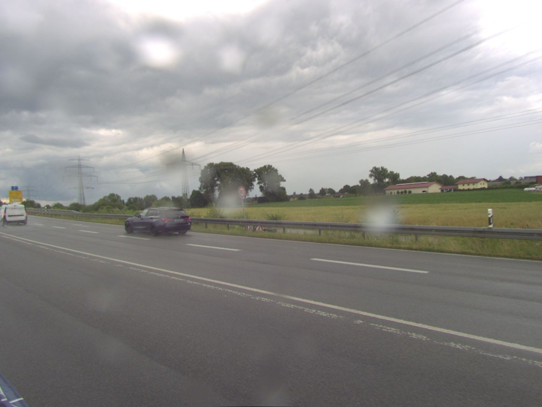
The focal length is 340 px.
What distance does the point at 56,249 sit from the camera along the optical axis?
1231cm

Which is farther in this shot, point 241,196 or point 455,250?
point 241,196

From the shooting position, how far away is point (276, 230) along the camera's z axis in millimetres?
16492

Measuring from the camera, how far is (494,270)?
777 cm

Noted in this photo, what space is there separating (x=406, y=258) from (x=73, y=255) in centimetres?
981

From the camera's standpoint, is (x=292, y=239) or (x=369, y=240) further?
(x=292, y=239)

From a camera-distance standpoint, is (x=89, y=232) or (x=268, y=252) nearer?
(x=268, y=252)

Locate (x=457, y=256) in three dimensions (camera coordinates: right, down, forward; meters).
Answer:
(5.32, 1.48, 9.88)

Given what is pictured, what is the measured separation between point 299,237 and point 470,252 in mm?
6329

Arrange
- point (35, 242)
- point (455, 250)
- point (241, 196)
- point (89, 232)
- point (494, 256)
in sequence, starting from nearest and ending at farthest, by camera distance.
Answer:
point (494, 256) < point (455, 250) < point (35, 242) < point (241, 196) < point (89, 232)

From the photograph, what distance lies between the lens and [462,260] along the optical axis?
9102mm

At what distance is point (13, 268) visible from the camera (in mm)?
8220

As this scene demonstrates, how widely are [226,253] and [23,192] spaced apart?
81006 mm

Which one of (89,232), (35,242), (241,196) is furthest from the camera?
(89,232)

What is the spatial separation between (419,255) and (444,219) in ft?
88.3

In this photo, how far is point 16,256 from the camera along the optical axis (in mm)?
10334

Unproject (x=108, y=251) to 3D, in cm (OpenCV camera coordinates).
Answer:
(-560, 160, 1143)

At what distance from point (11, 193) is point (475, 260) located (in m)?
86.9

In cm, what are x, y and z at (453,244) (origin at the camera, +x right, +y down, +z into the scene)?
(602, 130, 1141)

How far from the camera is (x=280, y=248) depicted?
1186 centimetres

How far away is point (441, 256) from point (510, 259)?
1.69 meters

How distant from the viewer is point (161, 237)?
15953 mm

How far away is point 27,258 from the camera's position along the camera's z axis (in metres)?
9.84
